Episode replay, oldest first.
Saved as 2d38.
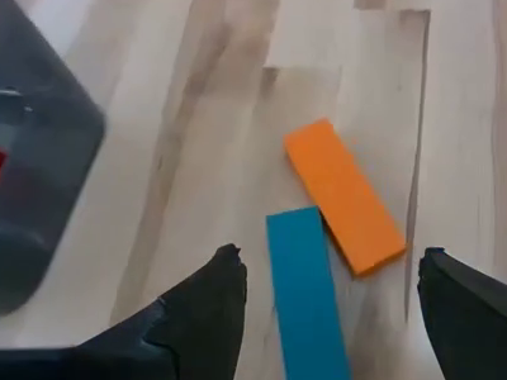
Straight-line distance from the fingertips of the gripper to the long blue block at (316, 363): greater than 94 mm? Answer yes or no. No
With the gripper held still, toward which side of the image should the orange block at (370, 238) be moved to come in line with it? Left
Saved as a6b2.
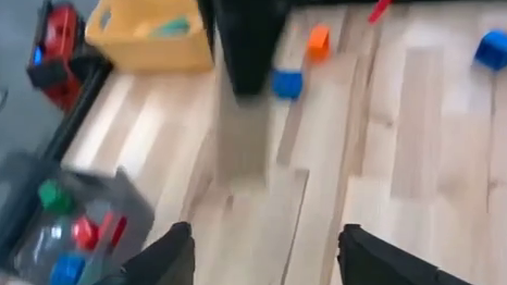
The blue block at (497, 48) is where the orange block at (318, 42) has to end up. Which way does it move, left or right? Right
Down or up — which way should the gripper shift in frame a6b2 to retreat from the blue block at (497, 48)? Down
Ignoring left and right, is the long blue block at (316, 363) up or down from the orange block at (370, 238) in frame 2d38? Down
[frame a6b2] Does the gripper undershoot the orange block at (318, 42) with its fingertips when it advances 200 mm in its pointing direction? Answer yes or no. Yes
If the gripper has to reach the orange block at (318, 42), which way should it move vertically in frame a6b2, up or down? Up
